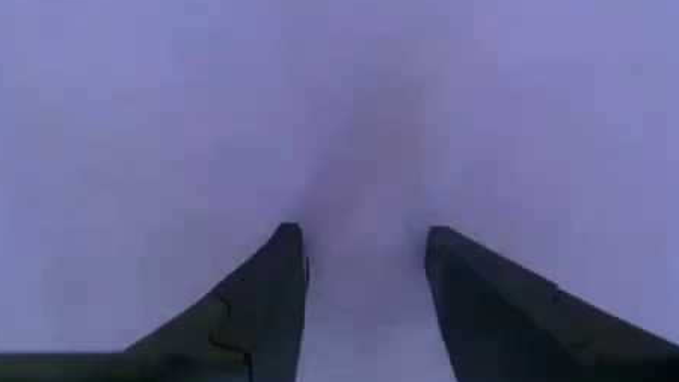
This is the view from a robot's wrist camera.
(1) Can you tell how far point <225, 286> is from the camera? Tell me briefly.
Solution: About 7.5 centimetres from the camera.
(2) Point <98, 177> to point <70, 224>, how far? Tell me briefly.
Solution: Around 1.2 centimetres.
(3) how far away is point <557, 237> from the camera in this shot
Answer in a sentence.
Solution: I'd say 11.3 centimetres.
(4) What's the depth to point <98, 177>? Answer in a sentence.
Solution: That's 10.7 centimetres.
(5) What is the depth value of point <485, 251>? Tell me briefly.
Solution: 9.2 centimetres, roughly.
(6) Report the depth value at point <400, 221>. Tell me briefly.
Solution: Close to 11.1 centimetres.
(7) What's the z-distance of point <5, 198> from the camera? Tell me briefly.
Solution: Roughly 10.5 centimetres.
